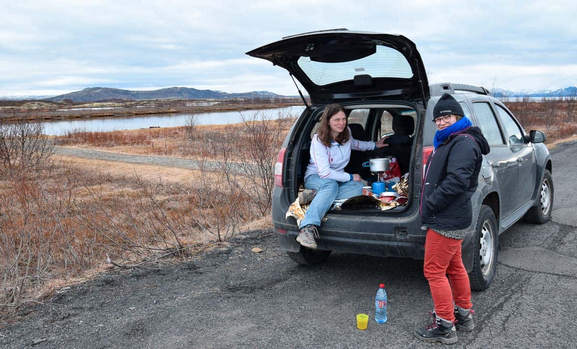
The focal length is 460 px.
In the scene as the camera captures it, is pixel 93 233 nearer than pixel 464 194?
No

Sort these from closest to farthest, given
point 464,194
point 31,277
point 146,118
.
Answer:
point 464,194, point 31,277, point 146,118

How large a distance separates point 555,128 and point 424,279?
26.1 m

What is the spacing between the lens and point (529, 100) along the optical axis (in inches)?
1957

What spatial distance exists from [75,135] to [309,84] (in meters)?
26.4

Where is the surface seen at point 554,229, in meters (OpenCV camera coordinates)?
(3.36, 0.69, 5.85)

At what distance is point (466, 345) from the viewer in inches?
123

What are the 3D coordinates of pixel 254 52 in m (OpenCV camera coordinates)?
(-0.31, -1.11, 4.21)

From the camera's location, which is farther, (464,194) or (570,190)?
(570,190)

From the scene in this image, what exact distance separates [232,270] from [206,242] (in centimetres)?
107

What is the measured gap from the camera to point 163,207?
31.5 feet

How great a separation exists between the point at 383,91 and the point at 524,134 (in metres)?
2.34

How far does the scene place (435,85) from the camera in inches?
167

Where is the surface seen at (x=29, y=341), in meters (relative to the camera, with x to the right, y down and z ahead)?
(-1.88, 1.21, 3.37)

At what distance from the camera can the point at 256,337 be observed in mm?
3326

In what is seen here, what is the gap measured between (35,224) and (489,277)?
4766 millimetres

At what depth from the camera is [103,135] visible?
26.9 meters

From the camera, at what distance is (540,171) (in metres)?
5.70

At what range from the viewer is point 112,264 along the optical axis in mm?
5047

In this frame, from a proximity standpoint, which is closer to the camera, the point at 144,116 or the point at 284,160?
the point at 284,160

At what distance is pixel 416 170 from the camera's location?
365 cm

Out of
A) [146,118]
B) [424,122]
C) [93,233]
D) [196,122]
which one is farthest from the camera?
[146,118]

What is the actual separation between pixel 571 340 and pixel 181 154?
1779 centimetres
